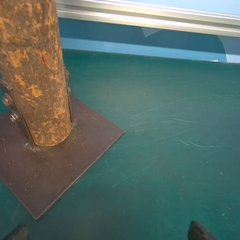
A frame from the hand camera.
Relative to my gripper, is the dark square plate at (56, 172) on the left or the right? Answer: left
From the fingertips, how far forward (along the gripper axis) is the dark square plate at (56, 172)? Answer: about 74 mm
